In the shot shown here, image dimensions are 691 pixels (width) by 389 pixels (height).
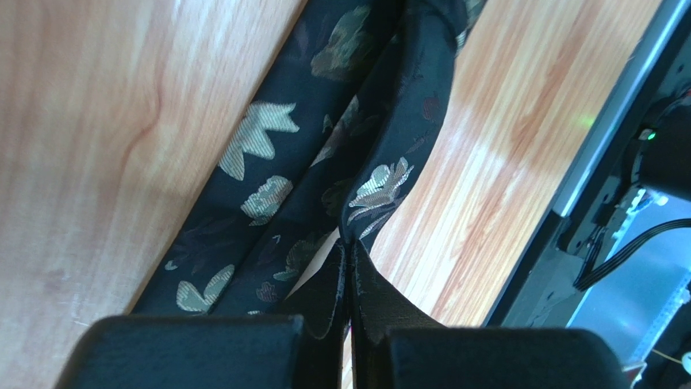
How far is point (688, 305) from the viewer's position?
0.69 m

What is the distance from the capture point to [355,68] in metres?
0.14

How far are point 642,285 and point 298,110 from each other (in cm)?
53.9

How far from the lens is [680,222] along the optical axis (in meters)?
0.23

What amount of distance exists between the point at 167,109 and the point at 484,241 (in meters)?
0.20

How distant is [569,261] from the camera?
30.5 cm

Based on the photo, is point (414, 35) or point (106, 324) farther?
point (414, 35)

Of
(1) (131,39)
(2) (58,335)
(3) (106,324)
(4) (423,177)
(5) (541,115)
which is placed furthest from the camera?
(5) (541,115)

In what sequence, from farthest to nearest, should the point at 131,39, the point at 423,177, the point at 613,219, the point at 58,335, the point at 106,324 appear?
the point at 613,219
the point at 423,177
the point at 58,335
the point at 131,39
the point at 106,324

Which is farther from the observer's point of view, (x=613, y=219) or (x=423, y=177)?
(x=613, y=219)

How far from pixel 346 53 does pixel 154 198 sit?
3.20 inches

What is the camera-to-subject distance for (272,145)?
5.20 inches

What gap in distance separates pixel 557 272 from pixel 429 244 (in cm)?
16.5

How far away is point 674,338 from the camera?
73.0cm

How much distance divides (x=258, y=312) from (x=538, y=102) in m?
0.18

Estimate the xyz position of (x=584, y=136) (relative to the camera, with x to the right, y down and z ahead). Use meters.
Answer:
(0.161, -0.039, 0.248)

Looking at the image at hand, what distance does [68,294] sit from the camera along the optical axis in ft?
0.39

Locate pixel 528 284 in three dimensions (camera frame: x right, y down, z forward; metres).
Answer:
(0.143, 0.071, 0.289)

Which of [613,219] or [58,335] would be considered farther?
[613,219]

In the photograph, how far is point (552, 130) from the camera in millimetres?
225

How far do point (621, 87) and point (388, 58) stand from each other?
204mm

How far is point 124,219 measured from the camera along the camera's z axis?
0.12 m

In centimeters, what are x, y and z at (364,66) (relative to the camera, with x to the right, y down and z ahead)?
(0.7, -4.7, 13.9)
